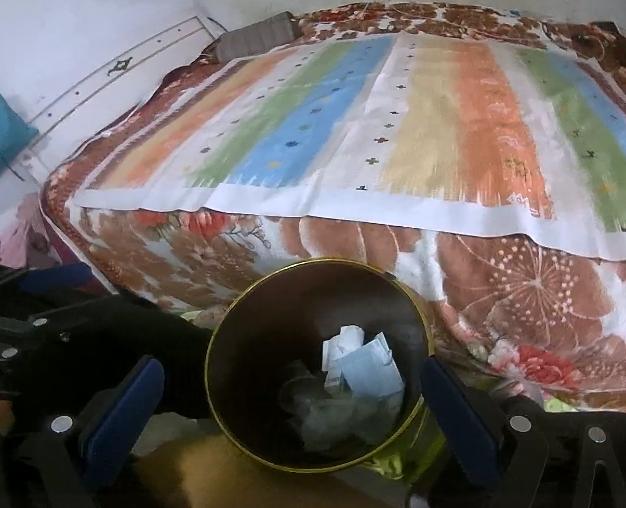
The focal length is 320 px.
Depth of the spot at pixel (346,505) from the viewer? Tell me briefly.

Maybe 23.3 cm.

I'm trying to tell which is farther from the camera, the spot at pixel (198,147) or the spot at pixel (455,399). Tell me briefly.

The spot at pixel (198,147), by depth.

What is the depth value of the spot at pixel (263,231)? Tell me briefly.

Close to 40.8 cm.

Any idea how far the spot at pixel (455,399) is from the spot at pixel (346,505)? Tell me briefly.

Around 24.3 cm.

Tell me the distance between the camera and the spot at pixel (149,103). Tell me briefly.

Roughly 100.4 cm.

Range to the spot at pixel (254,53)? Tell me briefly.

It's 112.3 cm away.

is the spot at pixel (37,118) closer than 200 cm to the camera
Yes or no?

yes

